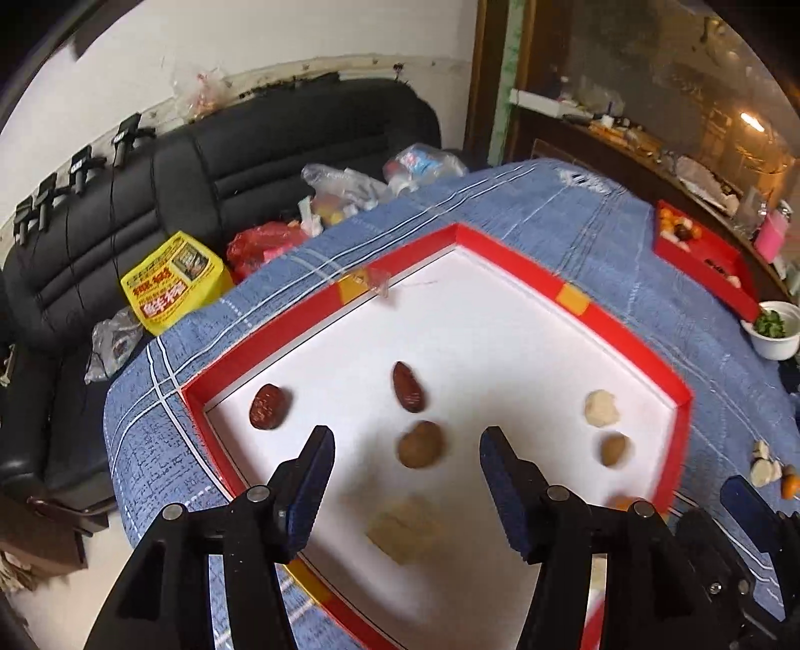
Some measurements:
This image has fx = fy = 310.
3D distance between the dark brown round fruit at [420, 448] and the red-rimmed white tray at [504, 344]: 11 centimetres
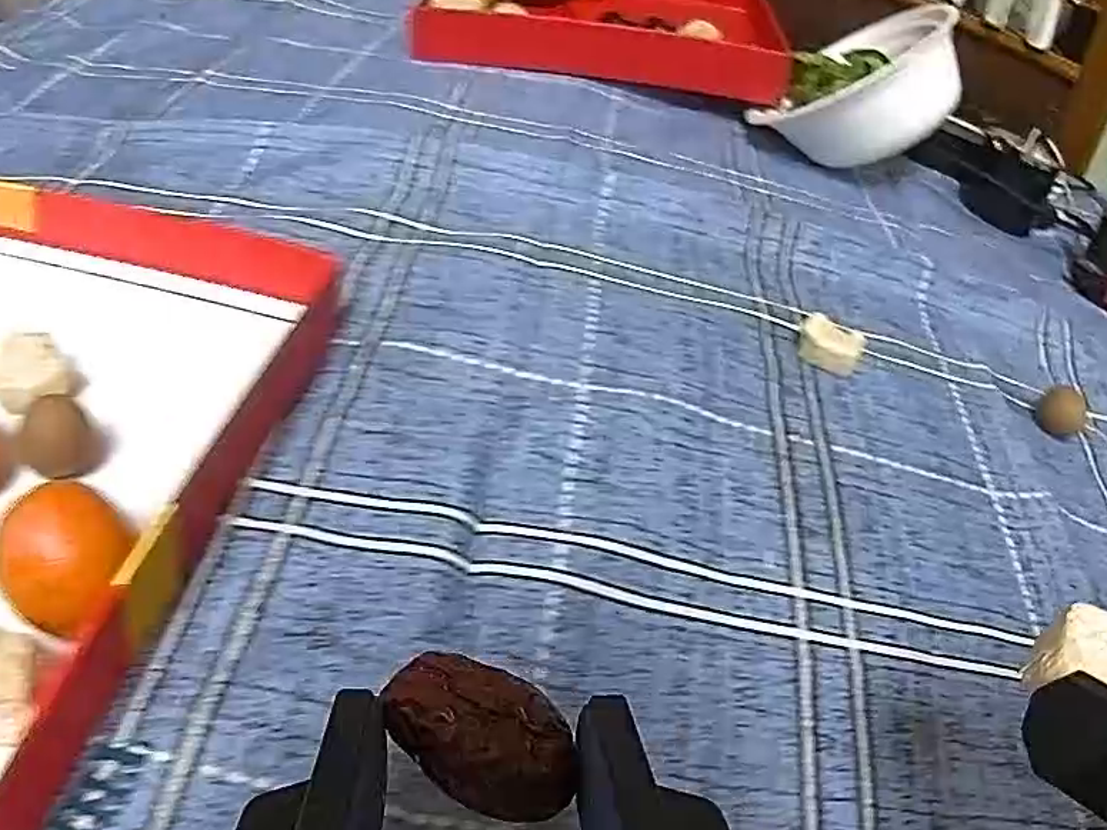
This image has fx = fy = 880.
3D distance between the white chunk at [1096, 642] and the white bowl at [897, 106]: 38 centimetres
